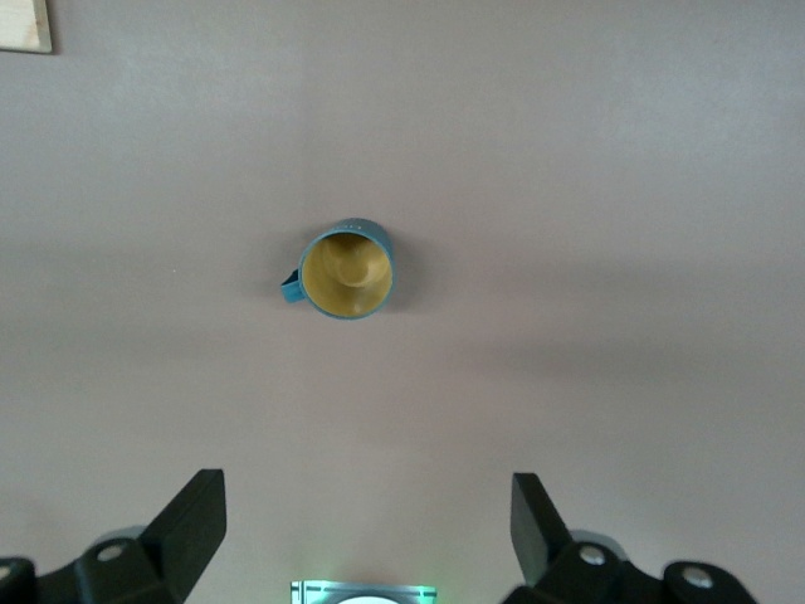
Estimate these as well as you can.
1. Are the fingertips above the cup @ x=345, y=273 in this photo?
no
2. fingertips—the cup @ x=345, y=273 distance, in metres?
0.373 m
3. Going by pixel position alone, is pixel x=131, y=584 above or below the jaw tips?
below
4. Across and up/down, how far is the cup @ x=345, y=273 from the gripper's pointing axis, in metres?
left by 0.050 m and up by 0.050 m
